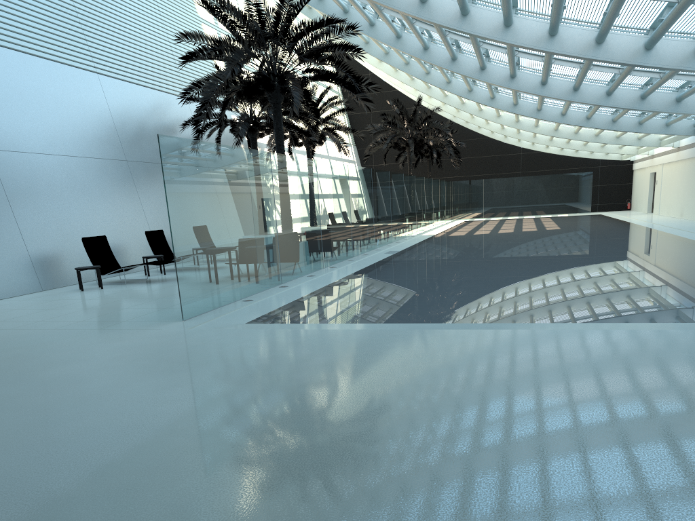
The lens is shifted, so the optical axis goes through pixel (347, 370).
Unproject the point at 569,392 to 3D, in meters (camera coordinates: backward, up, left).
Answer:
(-4.74, -0.18, -1.78)

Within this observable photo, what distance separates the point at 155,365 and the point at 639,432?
15.5 ft

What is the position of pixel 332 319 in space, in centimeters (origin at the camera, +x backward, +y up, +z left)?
(-863, 75, 22)

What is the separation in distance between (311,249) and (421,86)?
20108 mm

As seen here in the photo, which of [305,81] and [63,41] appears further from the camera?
[63,41]

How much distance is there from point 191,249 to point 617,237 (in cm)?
1569

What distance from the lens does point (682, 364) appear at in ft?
17.4

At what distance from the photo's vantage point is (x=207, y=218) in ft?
31.3

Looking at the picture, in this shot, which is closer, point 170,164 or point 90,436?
point 90,436

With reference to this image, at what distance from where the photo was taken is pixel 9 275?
13.2m

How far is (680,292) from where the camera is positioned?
9.04 metres

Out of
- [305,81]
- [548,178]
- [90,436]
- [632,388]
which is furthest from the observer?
[548,178]

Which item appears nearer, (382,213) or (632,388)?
(632,388)

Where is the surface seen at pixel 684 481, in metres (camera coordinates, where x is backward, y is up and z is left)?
(-3.21, -0.60, -1.83)

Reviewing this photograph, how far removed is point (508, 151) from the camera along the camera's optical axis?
4137 centimetres

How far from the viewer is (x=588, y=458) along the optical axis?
11.7 feet

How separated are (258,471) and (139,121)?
1853cm

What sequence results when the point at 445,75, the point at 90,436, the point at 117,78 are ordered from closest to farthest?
the point at 90,436 → the point at 117,78 → the point at 445,75

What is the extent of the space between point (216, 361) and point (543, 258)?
11.0 metres

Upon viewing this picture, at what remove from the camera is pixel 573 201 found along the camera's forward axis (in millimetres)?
39950

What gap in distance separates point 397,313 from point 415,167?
36.6 meters

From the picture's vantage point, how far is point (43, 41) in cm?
1558

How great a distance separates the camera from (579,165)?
40.4 metres
